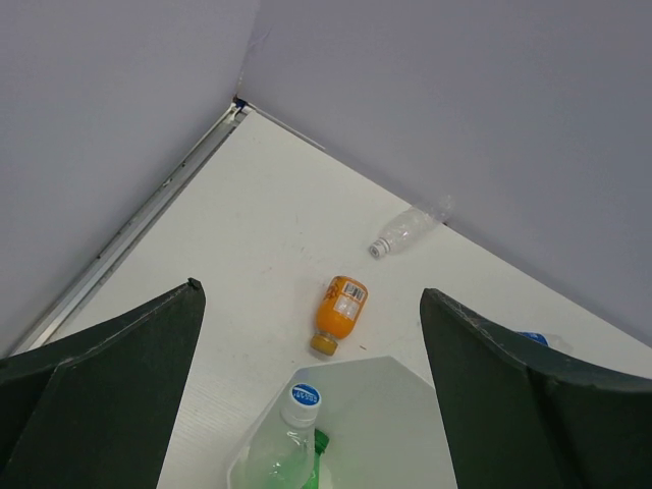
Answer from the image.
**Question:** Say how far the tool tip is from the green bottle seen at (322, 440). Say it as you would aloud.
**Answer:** four hundred thirty-one millimetres

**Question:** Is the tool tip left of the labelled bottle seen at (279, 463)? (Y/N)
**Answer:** N

